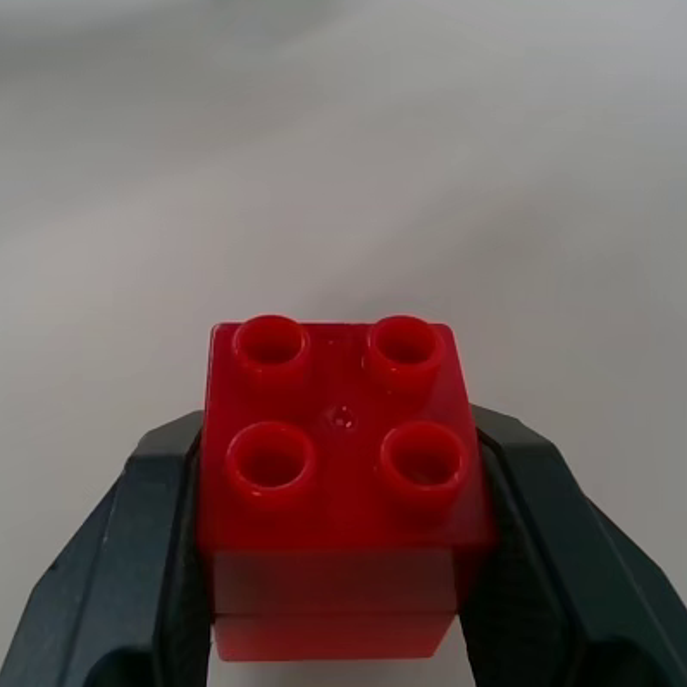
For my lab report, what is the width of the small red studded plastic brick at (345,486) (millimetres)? 30
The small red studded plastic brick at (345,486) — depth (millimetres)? 72
